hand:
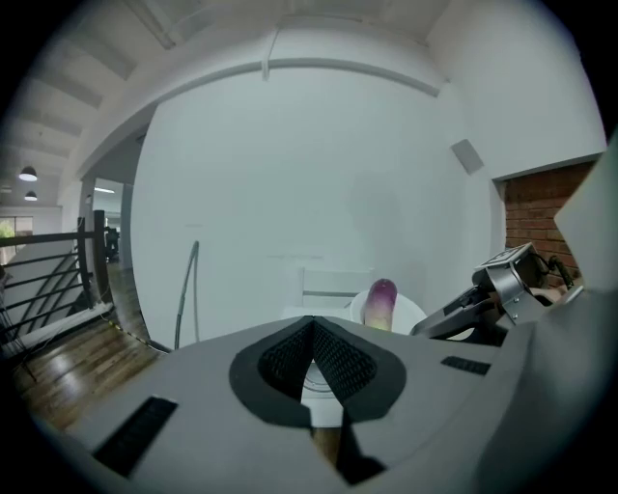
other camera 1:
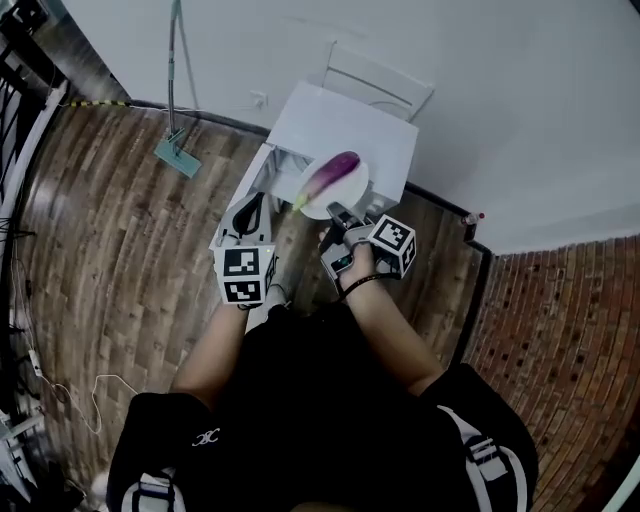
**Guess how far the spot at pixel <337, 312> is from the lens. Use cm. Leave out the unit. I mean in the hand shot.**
56.5

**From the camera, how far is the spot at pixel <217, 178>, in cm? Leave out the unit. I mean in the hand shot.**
63.4

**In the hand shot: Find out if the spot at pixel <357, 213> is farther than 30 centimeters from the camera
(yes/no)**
yes

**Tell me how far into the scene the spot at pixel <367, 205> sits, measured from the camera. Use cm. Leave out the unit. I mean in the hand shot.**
65.0

